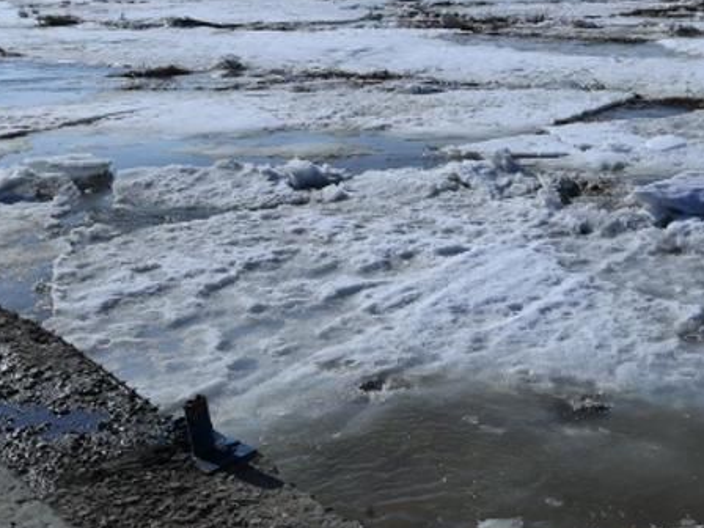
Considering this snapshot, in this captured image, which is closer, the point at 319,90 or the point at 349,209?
the point at 349,209

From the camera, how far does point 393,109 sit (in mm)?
13721

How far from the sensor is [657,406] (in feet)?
15.2

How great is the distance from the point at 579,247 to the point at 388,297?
1523mm

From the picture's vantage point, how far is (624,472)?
4103 mm

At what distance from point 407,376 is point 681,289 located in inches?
76.1

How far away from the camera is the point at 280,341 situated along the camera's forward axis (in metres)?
5.65

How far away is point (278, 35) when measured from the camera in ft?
82.3

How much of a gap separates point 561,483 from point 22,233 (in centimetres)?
516

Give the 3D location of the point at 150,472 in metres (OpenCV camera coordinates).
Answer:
(-0.59, 0.62, 3.40)

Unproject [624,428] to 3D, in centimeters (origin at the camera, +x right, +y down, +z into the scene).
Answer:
(113, 68, 446)

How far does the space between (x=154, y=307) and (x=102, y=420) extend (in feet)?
8.27

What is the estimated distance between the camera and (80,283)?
6.78m

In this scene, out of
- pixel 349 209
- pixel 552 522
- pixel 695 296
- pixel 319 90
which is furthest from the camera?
pixel 319 90

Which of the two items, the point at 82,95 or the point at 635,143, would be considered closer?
the point at 635,143

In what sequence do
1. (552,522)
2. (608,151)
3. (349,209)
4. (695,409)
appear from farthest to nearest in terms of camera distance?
(608,151) → (349,209) → (695,409) → (552,522)

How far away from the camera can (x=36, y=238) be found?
7921mm

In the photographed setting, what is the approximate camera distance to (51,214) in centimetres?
851

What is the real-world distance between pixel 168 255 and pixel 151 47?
17117 mm

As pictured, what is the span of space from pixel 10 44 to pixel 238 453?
24087mm

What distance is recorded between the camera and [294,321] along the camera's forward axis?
5.96 meters

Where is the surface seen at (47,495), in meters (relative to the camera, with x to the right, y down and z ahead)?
(-0.86, 0.66, 3.29)

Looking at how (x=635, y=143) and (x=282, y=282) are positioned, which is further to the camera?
(x=635, y=143)
